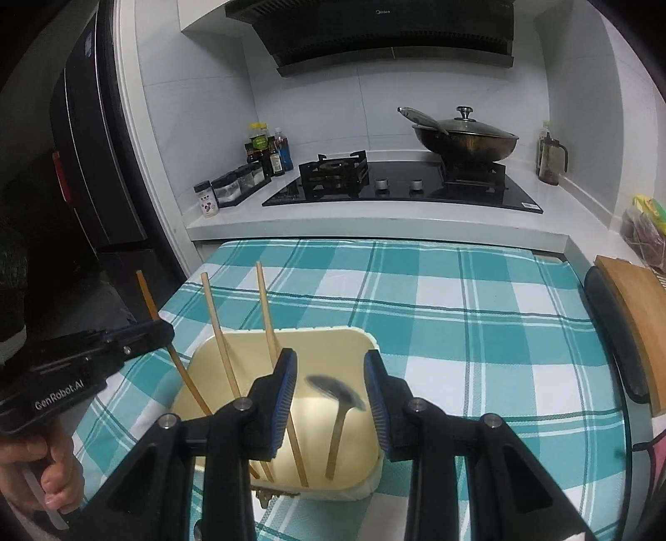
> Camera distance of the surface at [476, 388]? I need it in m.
Roughly 0.251m.
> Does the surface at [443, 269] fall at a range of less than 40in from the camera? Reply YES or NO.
YES.
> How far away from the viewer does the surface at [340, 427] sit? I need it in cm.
Roughly 24.2cm.
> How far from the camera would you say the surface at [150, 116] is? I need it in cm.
Roughly 47.4cm.
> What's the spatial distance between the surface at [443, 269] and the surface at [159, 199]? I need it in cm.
Roughly 74.4cm.
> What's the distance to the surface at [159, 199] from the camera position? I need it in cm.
Roughly 58.7cm.
